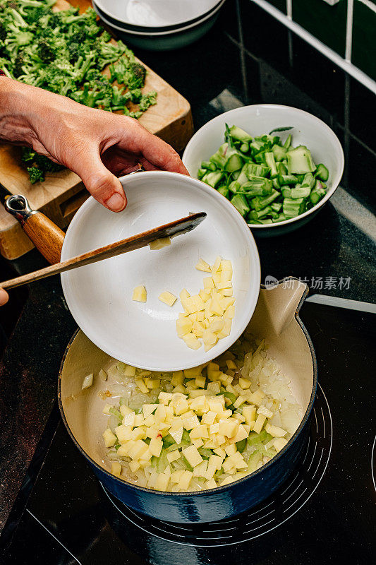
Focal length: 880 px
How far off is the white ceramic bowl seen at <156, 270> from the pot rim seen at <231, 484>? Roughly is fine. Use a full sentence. The direct distance between the pot rim seen at <231, 484> and the white ceramic bowl seen at <156, 270> works out to 7 inches.
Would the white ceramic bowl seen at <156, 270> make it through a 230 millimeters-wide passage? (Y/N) Y
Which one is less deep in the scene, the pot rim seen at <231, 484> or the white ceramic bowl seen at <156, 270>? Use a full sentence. Of the white ceramic bowl seen at <156, 270> and the pot rim seen at <231, 484>, the one nearer the lens is the pot rim.
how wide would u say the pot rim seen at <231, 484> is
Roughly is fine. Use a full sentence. The true width of the pot rim seen at <231, 484> is 7 inches.
